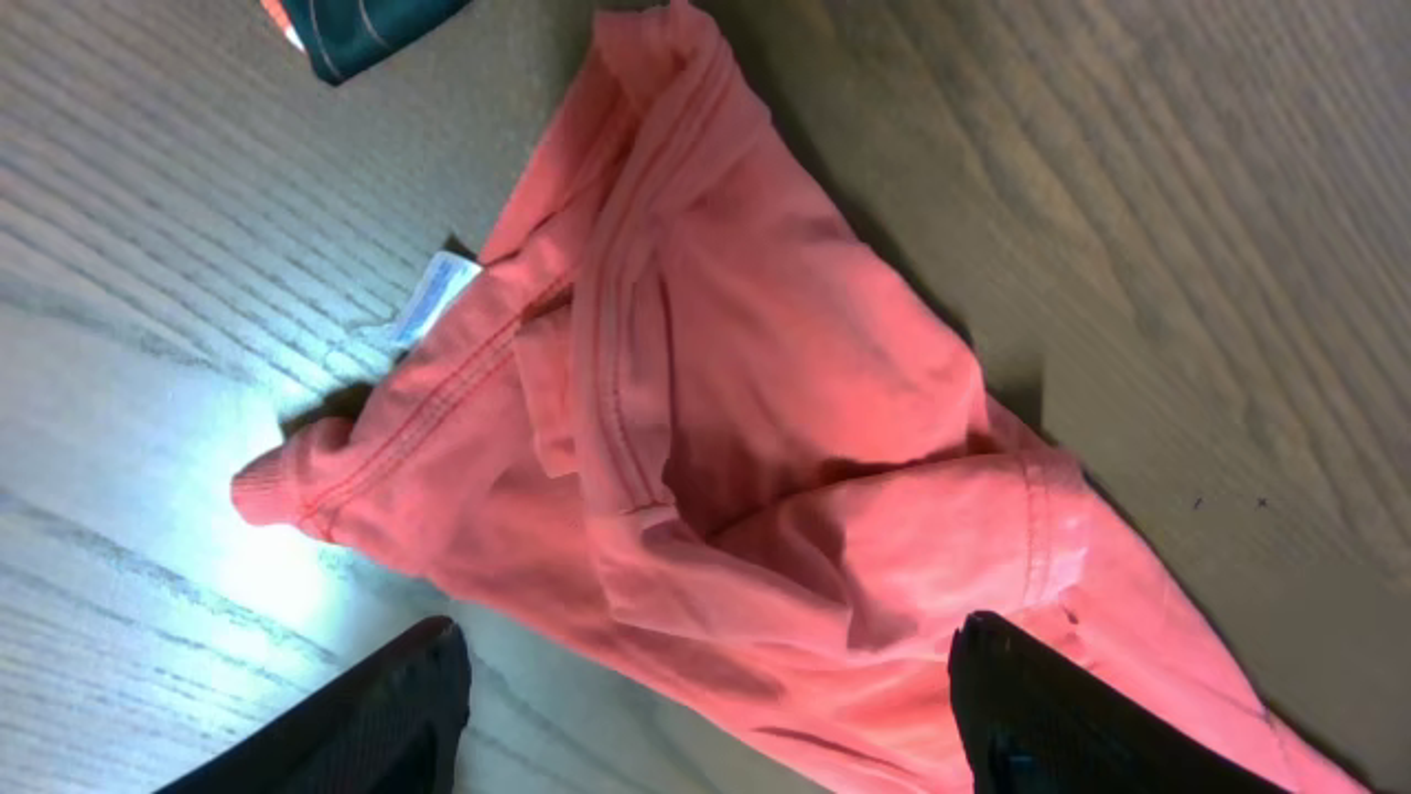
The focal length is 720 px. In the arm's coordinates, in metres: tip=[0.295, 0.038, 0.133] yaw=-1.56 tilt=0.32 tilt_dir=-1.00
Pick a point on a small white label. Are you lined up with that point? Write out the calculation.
Small white label: at (435, 292)
Where the gripper would land: (593, 400)
Gap right in the image ≈ -0.043 m
Gap up in the image ≈ 0.028 m
Image right, in the arm's axes = (cos(yaw), sin(yaw)) = (cos(-1.56), sin(-1.56)) = (0.011, -1.000)
Image up, in the arm's axes = (-sin(yaw), cos(yaw)) = (1.000, 0.011)
Move = gap right × image right + gap up × image up = -0.043 × (0.011, -1.000) + 0.028 × (1.000, 0.011) = (0.028, 0.043) m
New position = tip + move = (0.295, 0.038) + (0.028, 0.043) = (0.323, 0.081) m
Length of the move = √(0.028² + 0.043²) = 0.051 m
Lined up (within 0.02 m)? 0.051 ≥ 0.02, so no
